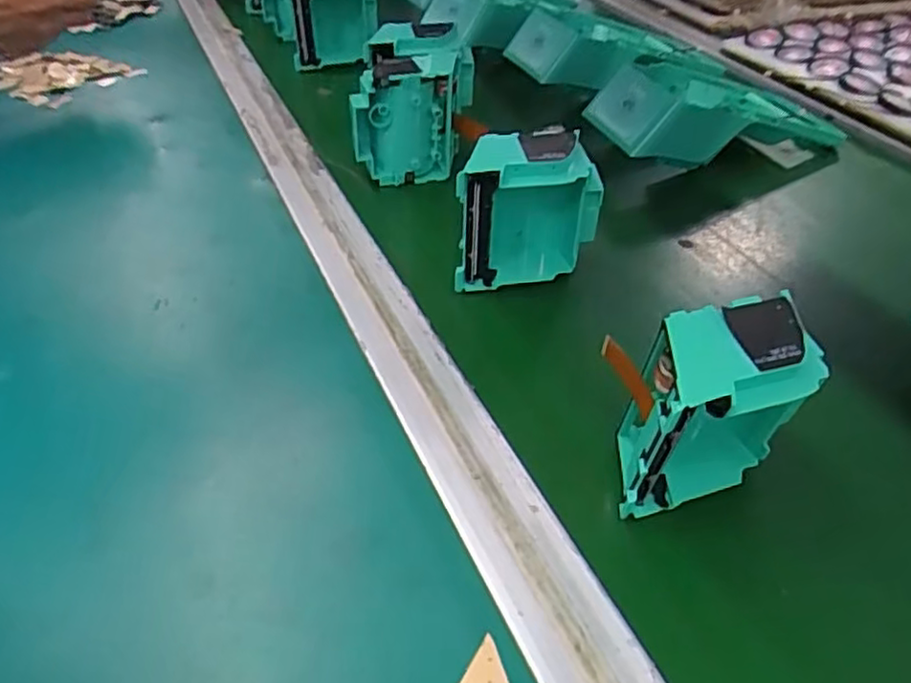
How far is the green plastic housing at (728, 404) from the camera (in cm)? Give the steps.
Edge pixels: (616, 433), (828, 373)
Real size ~ 8.5 cm
Size in pixels = sqrt((828 - 616)**2 + (433 - 373)**2) = 220 px
Focal length ~ 690 px
Depth = focal length * real size / size in pixels = 690 * 8.5 / 220 = 26.7 cm
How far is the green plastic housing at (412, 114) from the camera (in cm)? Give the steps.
Edge pixels: (412, 22), (412, 183)
Real size ~ 11.2 cm
Size in pixels = 183 - 22 = 161 px
Depth = focal length * real size / size in pixels = 690 * 11.2 / 161 = 48.0 cm
